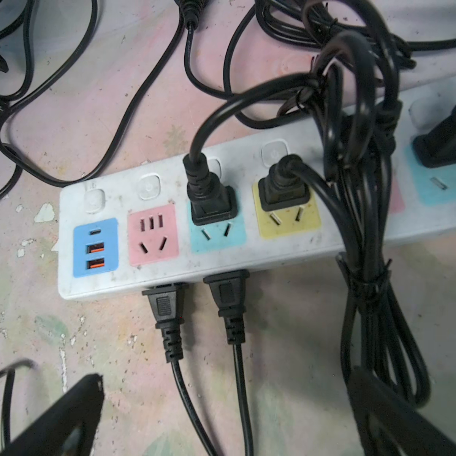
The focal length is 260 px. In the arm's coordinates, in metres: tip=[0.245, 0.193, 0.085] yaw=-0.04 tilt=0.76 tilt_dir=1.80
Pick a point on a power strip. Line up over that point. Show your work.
Power strip: at (246, 253)
Going straight down, the gripper lands at: (244, 354)
Offset right in the picture ≈ 0.005 m
Offset up in the picture ≈ 0.053 m
Picture right, in the arm's axes = (cos(yaw), sin(yaw)) = (cos(-0.04), sin(-0.04)) = (0.999, -0.040)
Picture up, in the arm's axes = (-sin(yaw), cos(yaw)) = (0.040, 0.999)
Move = offset right · picture right + offset up · picture up = 0.005 · (0.999, -0.040) + 0.053 · (0.040, 0.999) = (0.007, 0.053) m
Target = tip + move = (0.245, 0.193) + (0.007, 0.053) = (0.252, 0.246) m
Distance to move = √(0.007² + 0.053²) = 0.053 m
Lined up before the move (within 0.02 m)? 0.053 ≥ 0.02, so no
